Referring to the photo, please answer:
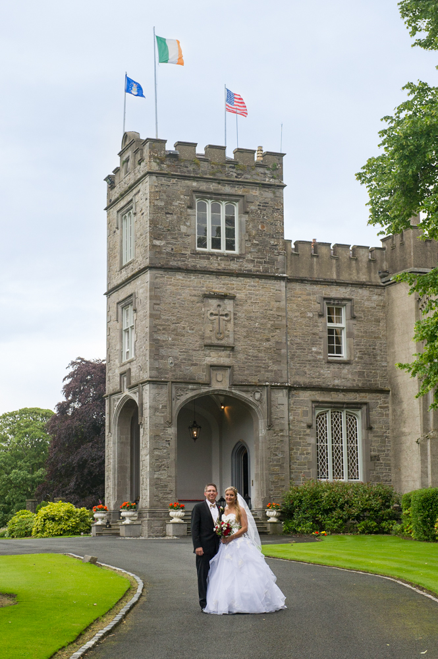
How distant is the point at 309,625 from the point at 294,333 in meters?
18.6

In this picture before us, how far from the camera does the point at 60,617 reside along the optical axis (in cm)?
968

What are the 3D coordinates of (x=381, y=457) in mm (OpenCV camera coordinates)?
(5385, 4219, 27625)

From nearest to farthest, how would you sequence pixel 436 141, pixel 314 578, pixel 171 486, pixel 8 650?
pixel 8 650, pixel 314 578, pixel 436 141, pixel 171 486

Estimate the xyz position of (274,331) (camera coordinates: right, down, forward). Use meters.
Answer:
(1.83, 0.08, 27.27)

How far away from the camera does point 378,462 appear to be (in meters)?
27.5

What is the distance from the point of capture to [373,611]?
1015 centimetres

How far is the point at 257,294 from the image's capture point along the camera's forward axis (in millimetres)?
27219

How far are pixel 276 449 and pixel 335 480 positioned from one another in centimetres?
231

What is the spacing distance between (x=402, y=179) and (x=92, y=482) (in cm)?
2448

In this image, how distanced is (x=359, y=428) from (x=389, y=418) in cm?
108

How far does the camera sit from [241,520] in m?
10.9

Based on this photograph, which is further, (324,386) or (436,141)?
(324,386)

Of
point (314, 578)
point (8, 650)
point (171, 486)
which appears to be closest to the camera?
point (8, 650)

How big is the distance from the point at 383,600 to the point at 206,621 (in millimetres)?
2693

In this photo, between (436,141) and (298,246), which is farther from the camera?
(298,246)

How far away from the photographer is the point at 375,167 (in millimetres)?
19609

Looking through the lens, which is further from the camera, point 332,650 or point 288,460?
point 288,460

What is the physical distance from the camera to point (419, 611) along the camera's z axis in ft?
33.7

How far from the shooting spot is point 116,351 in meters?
28.6

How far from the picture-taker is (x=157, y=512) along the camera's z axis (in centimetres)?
2481

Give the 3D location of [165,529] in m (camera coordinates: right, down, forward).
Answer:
(-1.58, 5.90, 24.64)

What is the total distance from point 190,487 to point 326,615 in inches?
762
